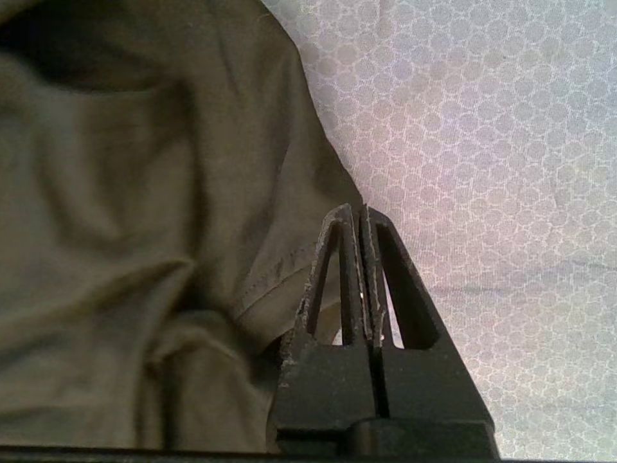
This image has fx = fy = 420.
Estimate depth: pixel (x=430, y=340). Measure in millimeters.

85mm

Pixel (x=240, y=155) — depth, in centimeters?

14.8cm

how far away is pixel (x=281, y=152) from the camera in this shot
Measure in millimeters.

144mm

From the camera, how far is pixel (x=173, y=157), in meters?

0.149m

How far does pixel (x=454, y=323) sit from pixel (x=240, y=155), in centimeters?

11.4cm

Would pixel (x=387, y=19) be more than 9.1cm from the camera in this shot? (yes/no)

yes

